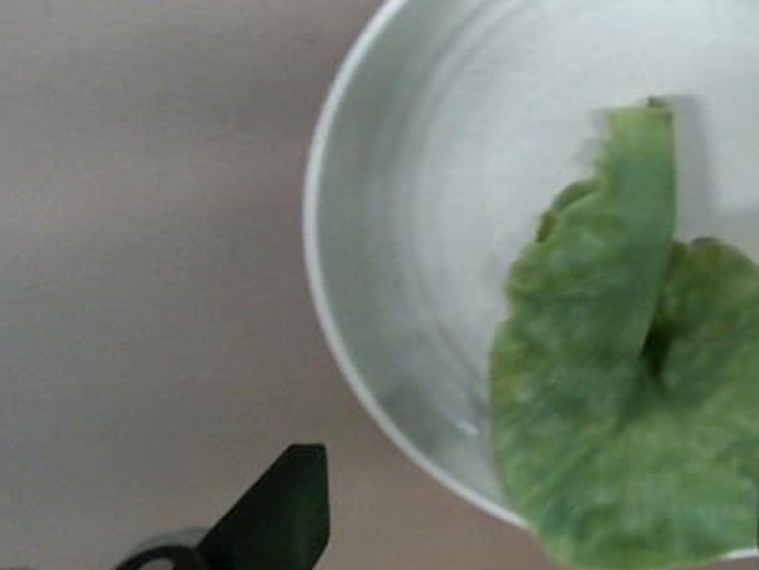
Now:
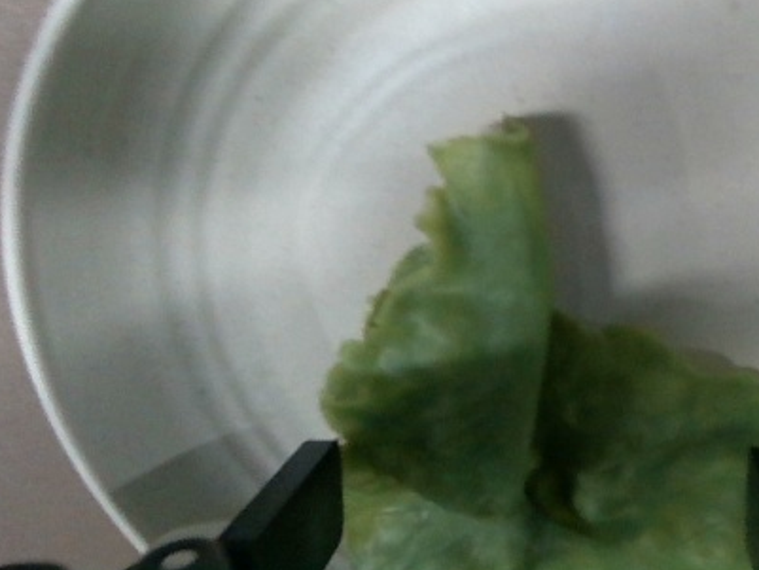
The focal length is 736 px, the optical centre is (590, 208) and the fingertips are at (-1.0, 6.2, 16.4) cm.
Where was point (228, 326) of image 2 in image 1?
[423, 233]
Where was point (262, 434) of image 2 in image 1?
[434, 316]
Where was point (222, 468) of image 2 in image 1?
[404, 339]
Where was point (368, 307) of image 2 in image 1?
[536, 222]
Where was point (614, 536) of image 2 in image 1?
[686, 404]
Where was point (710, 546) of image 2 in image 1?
[756, 412]
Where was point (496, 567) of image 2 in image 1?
[604, 418]
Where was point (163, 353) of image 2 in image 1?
[377, 250]
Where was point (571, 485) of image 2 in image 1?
[661, 362]
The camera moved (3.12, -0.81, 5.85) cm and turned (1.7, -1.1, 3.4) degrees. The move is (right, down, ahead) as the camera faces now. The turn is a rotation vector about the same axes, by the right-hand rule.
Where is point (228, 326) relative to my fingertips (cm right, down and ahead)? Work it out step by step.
Same point in image 1: (423, 233)
Lens distortion: small
With the camera's turn undone = (423, 233) rotated by (-1.7, 1.1, -3.4) degrees = (440, 264)
Shift in x = 440 - 228 = 212 px
Pixels from centre = 440 - 590 = -150 px
Depth = (focal length * move right - pixels from centre * move ahead) / shift = (736 * 3.12 - (-150) * 5.85) / 212 = (2296.32 - (-877.5)) / 212 = 3173.82 / 212 = 15.0 cm
Right of the camera = (x - centre x) * depth / focal length = (228 - 590) * 15.0 / 736 = -7.4 cm
Down from the camera = (y - centre y) * depth / focal length = (326 - 208) * 15.0 / 736 = 2.4 cm
From the fingertips = (right, down, depth) - fingertips = (-7.4, 2.4, 15.0) - (-1.0, 6.2, 16.4) = (-6.4, -3.8, -1.4) cm
Is that point where the fingertips would close? no
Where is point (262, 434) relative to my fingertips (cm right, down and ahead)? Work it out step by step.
Same point in image 1: (434, 316)
Lens distortion: small
With the camera's turn undone = (434, 316) rotated by (-1.7, 1.1, -3.4) degrees = (455, 347)
Shift in x = 455 - 262 = 193 px
Pixels from centre = 455 - 590 = -135 px
Depth = (focal length * move right - pixels from centre * move ahead) / shift = (736 * 3.12 - (-135) * 5.85) / 193 = (2296.32 - (-789.75)) / 193 = 3086.07 / 193 = 16.0 cm
Right of the camera = (x - centre x) * depth / focal length = (262 - 590) * 16.0 / 736 = -7.1 cm
Down from the camera = (y - centre y) * depth / focal length = (434 - 208) * 16.0 / 736 = 4.9 cm
From the fingertips = (right, down, depth) - fingertips = (-7.1, 4.9, 16.0) - (-1.0, 6.2, 16.4) = (-6.1, -1.3, -0.4) cm
Is that point where the fingertips would close? no
